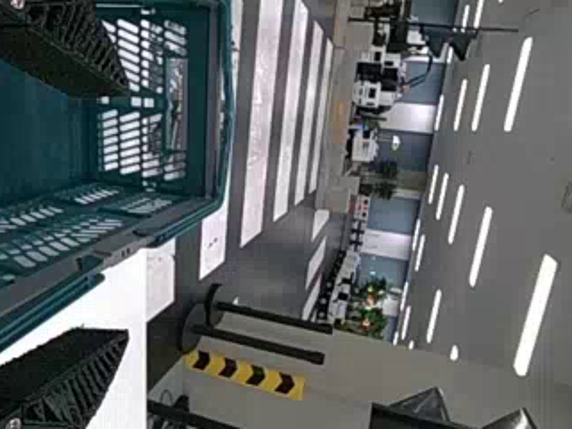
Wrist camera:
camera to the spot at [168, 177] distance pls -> approximately 406mm
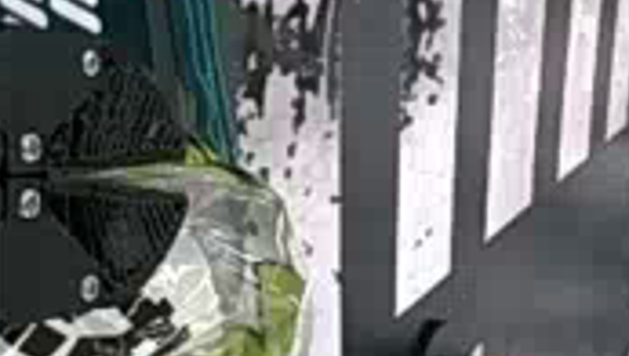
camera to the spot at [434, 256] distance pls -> approximately 2713mm
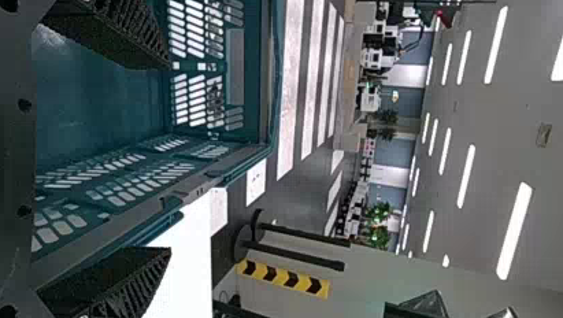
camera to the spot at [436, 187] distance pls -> approximately 8298mm
